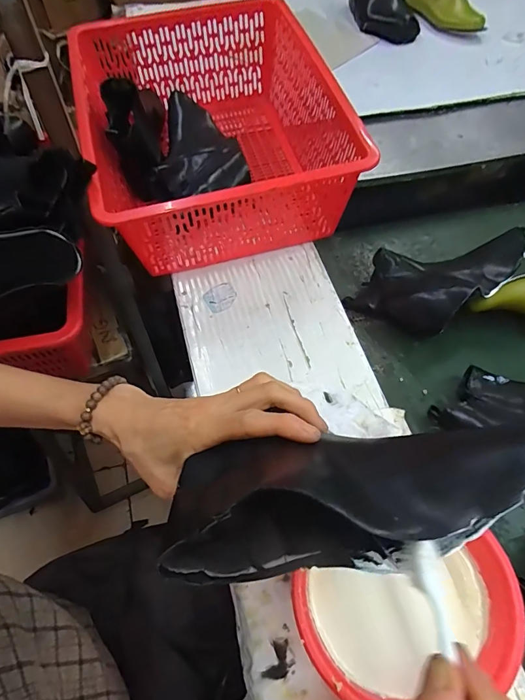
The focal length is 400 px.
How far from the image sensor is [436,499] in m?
0.193

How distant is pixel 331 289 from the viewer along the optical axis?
616 millimetres

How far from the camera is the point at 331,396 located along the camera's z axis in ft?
1.651

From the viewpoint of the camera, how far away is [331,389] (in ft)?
1.671

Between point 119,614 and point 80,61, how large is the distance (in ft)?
2.838

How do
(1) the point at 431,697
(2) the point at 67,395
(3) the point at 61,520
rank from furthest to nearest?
(3) the point at 61,520 > (2) the point at 67,395 > (1) the point at 431,697

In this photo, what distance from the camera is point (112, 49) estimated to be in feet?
2.418

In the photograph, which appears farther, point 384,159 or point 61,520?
point 61,520

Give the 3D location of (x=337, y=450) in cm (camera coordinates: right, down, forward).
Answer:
(4.7, 6.4, 24.7)

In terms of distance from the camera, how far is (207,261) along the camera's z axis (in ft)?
2.081

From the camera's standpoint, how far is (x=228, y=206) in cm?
53.9

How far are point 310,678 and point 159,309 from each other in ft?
2.871

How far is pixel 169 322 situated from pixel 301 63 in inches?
24.64

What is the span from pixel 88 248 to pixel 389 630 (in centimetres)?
64.7

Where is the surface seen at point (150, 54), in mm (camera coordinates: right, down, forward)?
(-203, -529, 780)

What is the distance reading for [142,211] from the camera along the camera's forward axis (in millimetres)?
499

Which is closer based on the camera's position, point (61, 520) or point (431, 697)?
point (431, 697)

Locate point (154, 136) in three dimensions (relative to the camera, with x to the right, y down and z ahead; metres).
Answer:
(-0.192, -0.374, 0.750)

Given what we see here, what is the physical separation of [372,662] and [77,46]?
0.987 meters

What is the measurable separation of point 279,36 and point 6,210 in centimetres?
60.8

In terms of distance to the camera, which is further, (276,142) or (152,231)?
(276,142)

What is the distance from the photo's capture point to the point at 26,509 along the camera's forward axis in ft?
3.659

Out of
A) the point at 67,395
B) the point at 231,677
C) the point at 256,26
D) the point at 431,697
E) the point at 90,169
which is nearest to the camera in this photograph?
the point at 431,697
